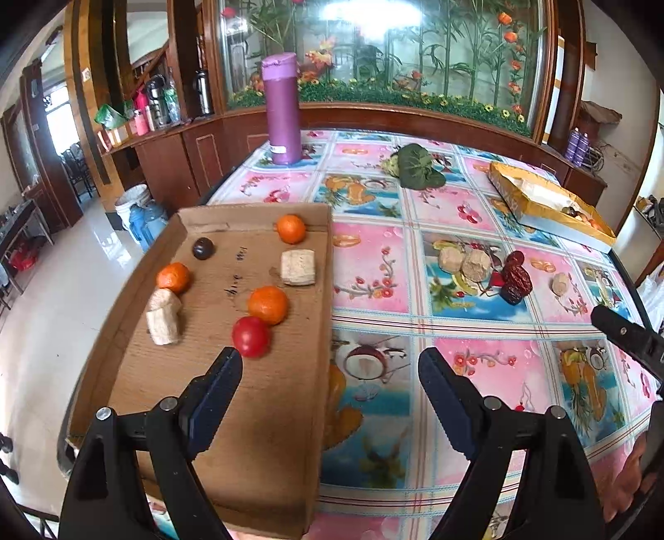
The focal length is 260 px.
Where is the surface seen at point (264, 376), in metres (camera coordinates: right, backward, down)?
(-0.050, -0.180, 0.074)

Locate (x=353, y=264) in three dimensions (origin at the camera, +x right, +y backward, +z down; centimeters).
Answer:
(2.4, -26.6, -1.5)

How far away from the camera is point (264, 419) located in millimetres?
158

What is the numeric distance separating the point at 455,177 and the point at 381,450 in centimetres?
46.9

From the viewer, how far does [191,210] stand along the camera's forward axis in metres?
0.283

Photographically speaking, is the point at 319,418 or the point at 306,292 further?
the point at 306,292

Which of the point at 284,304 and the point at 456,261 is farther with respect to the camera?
the point at 456,261

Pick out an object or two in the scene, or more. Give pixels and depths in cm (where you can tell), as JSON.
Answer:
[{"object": "dark plum", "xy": [202, 248], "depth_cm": 25.8}, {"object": "purple flask", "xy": [283, 109], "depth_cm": 37.2}, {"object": "yellow box", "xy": [548, 208]}, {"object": "shallow cardboard tray", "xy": [266, 420], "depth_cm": 15.8}, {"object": "red tomato", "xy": [250, 335], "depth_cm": 17.7}]

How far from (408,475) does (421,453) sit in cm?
1.9

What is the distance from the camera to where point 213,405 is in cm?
7.6

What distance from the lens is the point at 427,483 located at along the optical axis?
0.406 ft

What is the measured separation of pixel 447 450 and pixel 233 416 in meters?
0.158

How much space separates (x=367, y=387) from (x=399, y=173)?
0.329 metres

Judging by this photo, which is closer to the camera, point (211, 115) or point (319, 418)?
point (319, 418)

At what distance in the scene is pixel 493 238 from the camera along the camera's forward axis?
296 millimetres

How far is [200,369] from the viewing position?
180 millimetres

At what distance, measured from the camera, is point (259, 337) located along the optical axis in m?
0.179

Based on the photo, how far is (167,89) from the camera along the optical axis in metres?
1.003
